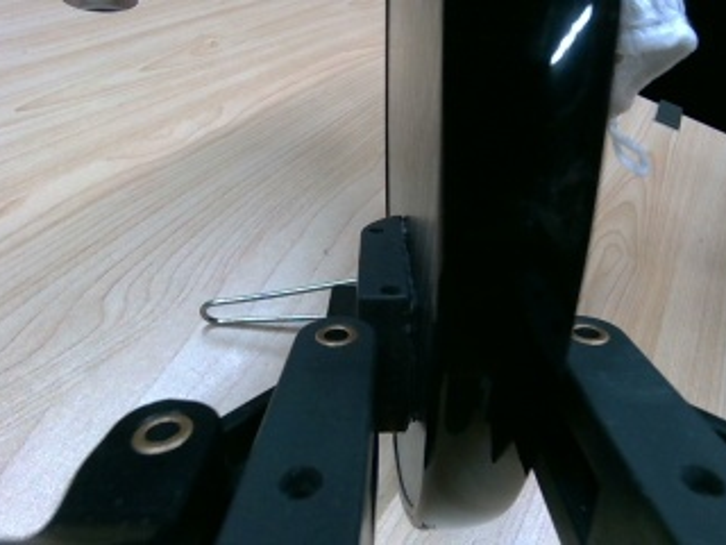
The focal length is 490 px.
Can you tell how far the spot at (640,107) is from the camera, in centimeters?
40.4 centimeters from the camera.
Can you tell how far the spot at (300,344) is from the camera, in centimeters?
7.6 centimeters from the camera.
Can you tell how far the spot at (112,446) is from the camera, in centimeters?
6.1 centimeters from the camera.
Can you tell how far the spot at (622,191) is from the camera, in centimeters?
31.0 centimeters from the camera.
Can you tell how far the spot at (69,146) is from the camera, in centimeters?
25.7 centimeters from the camera.
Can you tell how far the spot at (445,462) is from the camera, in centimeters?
7.0 centimeters from the camera.
